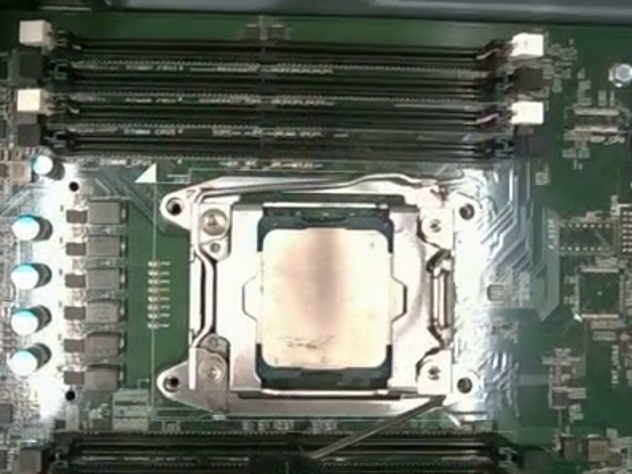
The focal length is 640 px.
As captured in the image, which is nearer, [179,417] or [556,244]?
[179,417]

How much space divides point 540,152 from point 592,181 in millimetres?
33

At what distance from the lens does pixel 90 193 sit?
197mm

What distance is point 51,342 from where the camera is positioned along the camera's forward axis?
19.5 centimetres

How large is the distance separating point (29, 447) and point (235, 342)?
0.069 metres

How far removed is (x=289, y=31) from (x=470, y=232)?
8.9 centimetres

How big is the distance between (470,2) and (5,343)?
0.184 m

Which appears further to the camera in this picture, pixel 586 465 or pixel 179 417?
pixel 586 465

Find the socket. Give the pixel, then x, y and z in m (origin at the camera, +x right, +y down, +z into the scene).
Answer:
(211, 300), at (-0.033, 0.020, 0.198)

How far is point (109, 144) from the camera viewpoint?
0.649 ft

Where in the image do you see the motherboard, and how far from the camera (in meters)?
(631, 377), 0.223 meters

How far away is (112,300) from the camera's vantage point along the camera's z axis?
19.3 centimetres

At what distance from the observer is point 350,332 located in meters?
0.201

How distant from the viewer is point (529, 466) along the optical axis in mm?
197

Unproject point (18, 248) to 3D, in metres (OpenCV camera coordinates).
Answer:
(-0.095, 0.004, 0.194)

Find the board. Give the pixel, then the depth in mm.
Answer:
[631, 329], 224 mm

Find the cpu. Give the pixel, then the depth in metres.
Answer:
(326,305), 0.200 metres

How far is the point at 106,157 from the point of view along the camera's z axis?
0.198 meters

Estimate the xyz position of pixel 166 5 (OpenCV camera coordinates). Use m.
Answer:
(-0.049, -0.075, 0.202)

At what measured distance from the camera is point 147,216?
200mm
